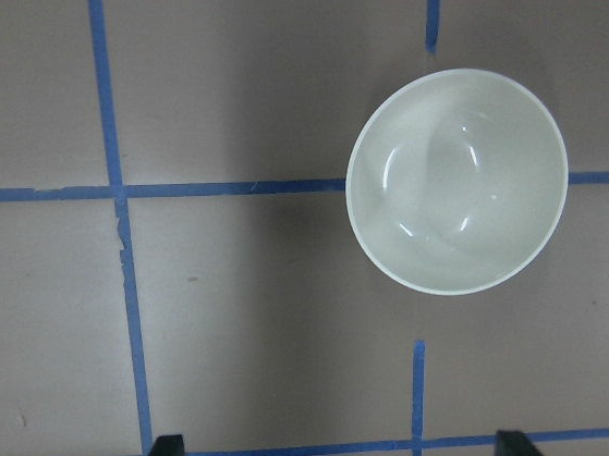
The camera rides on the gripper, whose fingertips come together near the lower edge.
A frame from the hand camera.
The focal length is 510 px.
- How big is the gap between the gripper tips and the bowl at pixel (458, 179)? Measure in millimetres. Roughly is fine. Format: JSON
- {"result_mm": 293}
